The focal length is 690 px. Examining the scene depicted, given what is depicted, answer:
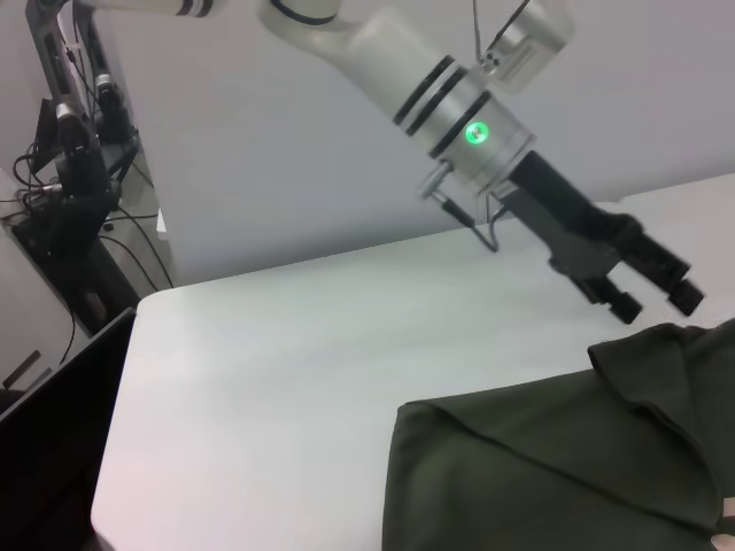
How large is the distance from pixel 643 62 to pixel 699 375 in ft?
1.596

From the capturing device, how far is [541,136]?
34.09 inches

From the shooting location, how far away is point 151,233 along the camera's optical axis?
204.4 centimetres

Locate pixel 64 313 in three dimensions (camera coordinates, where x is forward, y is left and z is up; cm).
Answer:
(186.3, 82.0, -9.6)

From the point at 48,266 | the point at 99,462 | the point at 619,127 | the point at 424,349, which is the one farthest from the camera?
the point at 48,266

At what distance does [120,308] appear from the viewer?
1.878 metres

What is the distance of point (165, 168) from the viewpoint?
809 millimetres

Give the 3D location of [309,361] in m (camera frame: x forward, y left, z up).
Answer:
(0.630, 0.058, -0.076)

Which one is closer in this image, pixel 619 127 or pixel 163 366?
pixel 163 366

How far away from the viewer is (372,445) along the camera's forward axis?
50.5 centimetres

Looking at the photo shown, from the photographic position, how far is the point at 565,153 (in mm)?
882

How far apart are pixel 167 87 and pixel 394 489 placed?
0.529m

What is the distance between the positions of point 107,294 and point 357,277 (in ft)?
4.169

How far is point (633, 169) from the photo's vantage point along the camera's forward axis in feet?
2.984

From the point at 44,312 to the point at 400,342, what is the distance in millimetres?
1481

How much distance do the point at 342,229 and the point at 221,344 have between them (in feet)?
0.839

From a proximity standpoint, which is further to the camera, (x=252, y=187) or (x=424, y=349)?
(x=252, y=187)

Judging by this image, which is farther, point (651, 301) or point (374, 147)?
point (374, 147)

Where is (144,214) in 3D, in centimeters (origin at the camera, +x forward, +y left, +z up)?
(203.6, 66.9, 18.6)

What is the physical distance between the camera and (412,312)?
68.7 centimetres

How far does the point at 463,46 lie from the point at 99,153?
3.589 feet

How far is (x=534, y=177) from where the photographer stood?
1.711ft

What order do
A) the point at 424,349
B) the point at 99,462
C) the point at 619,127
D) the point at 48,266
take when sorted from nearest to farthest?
the point at 424,349
the point at 99,462
the point at 619,127
the point at 48,266
